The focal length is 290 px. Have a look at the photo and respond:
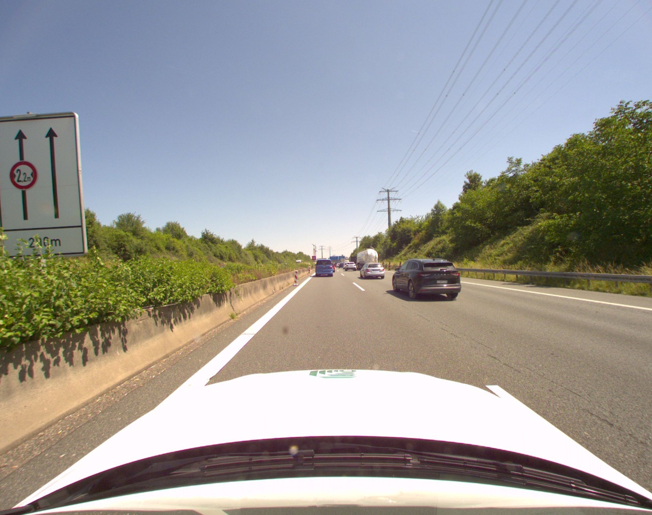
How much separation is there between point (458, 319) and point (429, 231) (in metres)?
57.4

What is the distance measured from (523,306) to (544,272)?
1035cm

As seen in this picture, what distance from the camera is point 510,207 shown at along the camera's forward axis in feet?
103

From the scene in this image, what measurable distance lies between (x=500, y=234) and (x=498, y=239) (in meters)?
0.92

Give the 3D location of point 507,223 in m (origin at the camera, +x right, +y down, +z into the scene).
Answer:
(20.66, -3.83, 32.75)

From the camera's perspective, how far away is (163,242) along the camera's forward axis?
51.2 m

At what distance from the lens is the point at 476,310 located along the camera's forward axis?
8448 millimetres

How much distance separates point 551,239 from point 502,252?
7358 mm

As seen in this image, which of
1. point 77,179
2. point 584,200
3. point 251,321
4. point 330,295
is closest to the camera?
point 77,179

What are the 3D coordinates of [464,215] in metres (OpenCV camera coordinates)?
(17.39, -5.23, 36.13)

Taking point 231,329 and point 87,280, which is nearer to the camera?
point 87,280

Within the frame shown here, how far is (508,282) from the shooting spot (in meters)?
18.6

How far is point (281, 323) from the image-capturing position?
7.13 m

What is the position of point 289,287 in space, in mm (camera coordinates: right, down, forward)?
(-2262, 1850, 17897)

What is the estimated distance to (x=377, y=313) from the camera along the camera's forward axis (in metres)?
8.32

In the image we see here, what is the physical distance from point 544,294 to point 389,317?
28.0 feet

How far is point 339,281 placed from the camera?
2234 centimetres

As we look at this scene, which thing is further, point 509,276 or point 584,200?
point 509,276

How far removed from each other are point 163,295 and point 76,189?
1.95m

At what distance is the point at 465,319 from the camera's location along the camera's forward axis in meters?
7.12

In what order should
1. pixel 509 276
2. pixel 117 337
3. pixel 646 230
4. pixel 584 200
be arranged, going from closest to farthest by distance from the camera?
pixel 117 337 → pixel 646 230 → pixel 584 200 → pixel 509 276

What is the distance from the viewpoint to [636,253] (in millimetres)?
15693

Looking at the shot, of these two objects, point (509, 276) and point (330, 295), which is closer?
point (330, 295)
